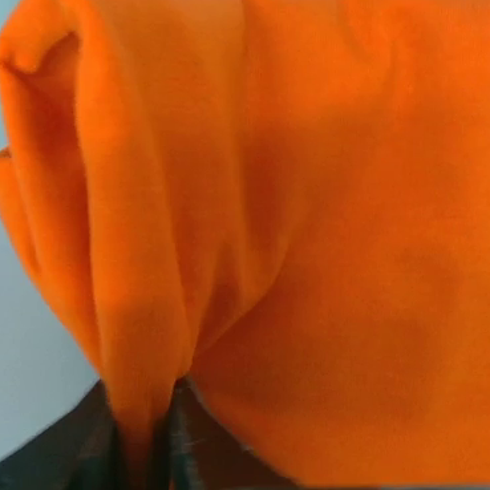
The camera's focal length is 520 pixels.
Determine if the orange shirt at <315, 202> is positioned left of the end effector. no
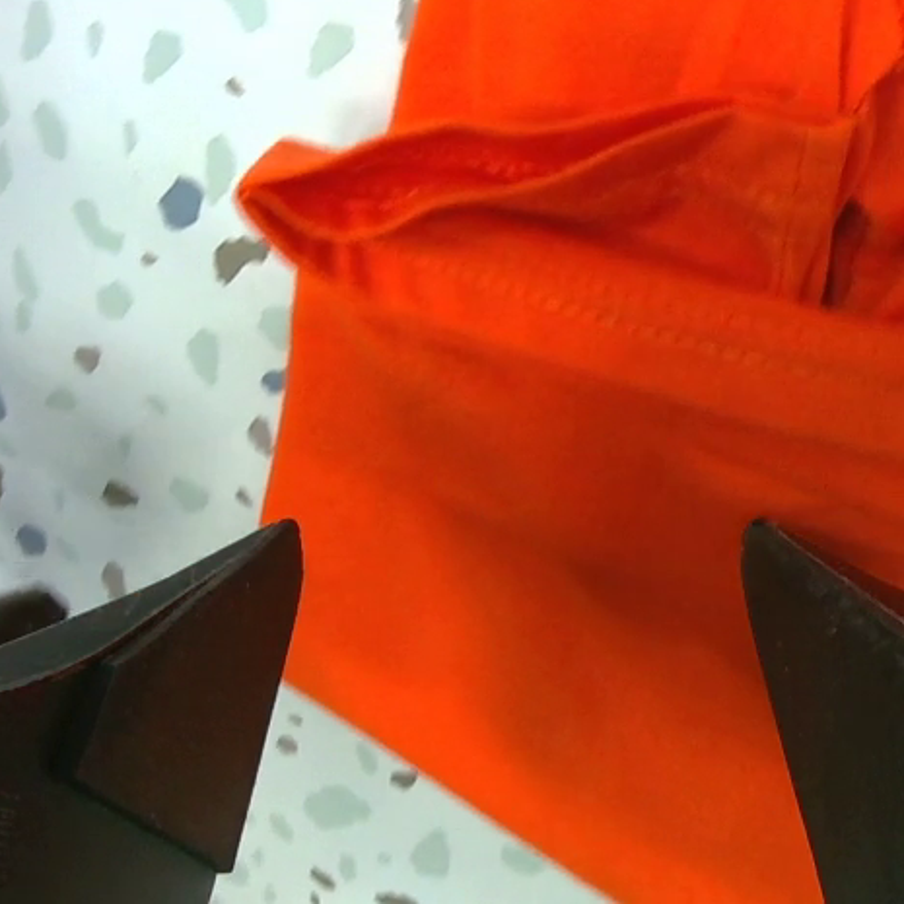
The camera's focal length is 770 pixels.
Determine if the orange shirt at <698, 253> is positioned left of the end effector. no
